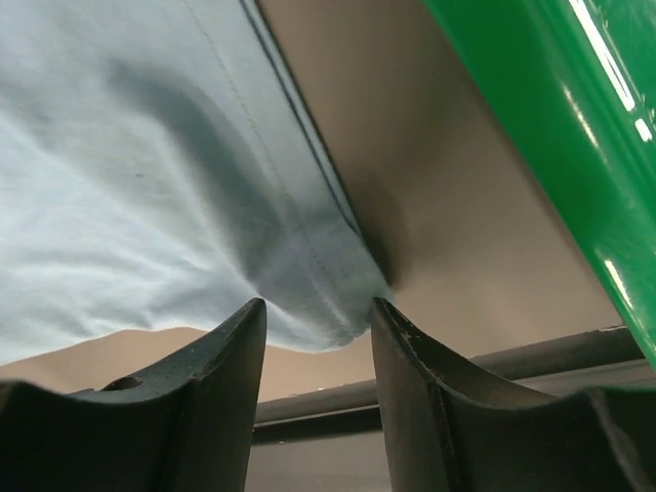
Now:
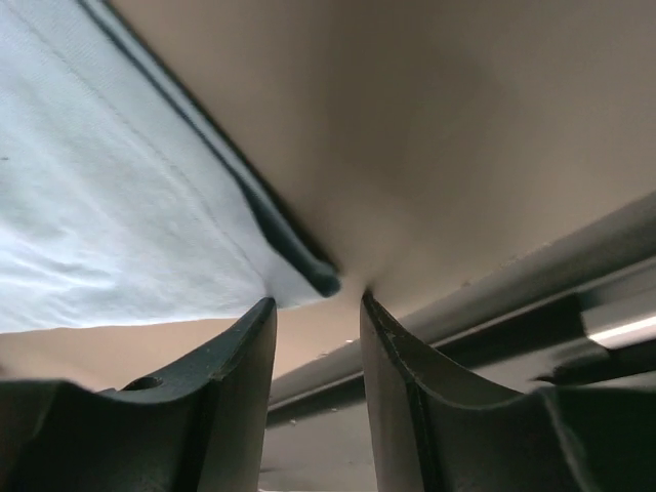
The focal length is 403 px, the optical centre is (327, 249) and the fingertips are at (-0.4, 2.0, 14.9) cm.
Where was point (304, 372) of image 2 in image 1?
[292, 402]
